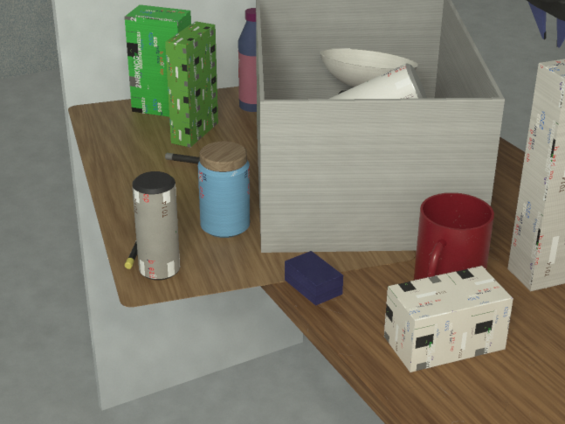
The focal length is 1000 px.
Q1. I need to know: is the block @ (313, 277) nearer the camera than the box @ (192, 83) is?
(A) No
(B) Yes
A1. B

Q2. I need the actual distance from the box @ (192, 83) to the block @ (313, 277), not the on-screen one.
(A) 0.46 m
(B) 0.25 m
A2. A

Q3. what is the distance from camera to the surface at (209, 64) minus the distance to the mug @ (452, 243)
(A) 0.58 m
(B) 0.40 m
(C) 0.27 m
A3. B

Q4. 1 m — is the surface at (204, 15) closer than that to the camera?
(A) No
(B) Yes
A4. A

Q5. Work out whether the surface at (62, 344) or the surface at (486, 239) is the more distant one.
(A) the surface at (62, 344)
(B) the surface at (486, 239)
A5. A

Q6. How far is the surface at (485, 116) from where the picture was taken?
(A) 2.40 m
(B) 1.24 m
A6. B

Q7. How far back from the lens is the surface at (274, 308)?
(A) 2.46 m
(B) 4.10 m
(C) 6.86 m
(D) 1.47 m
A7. A

